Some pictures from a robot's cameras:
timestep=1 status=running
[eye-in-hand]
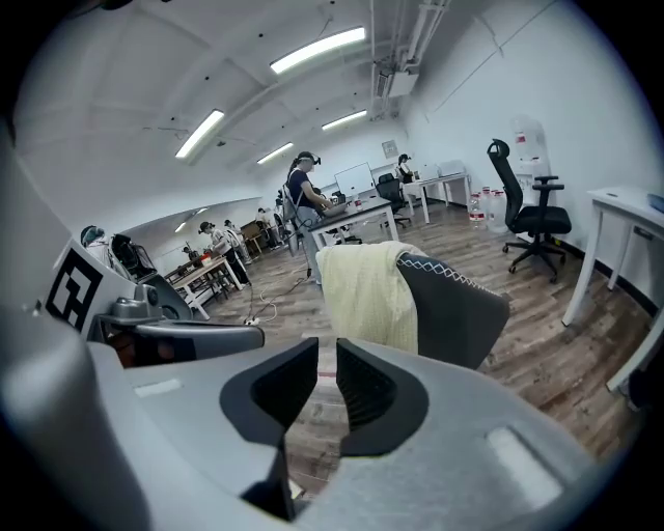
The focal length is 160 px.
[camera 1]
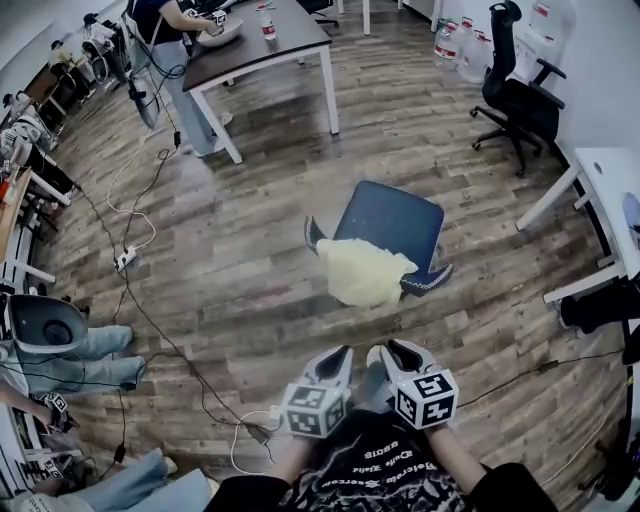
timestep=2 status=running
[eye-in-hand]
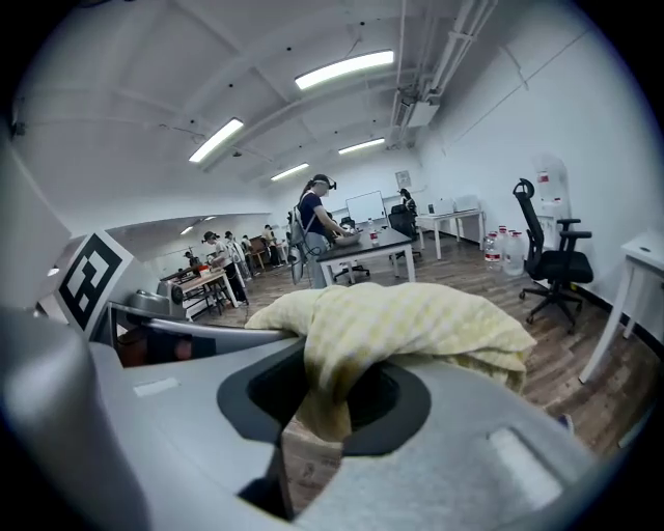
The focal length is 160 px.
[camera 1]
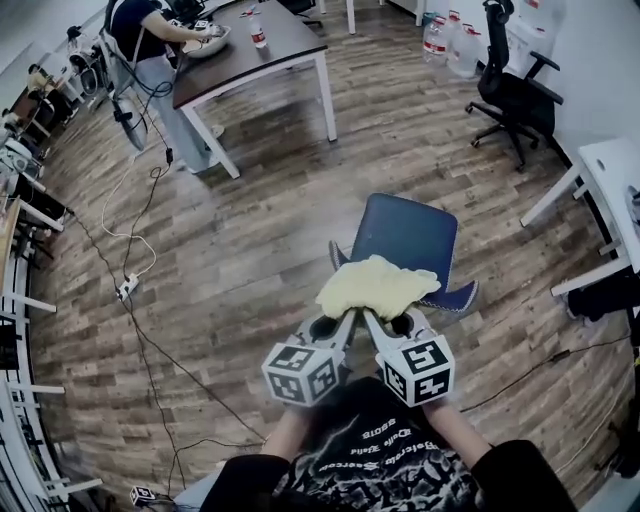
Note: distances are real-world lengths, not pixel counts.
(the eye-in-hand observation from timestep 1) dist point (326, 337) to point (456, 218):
2.8 metres
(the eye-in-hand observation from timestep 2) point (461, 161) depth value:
2.1 metres
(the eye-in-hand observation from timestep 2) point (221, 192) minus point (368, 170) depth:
-0.7 metres
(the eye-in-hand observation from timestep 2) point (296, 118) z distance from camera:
2.5 metres
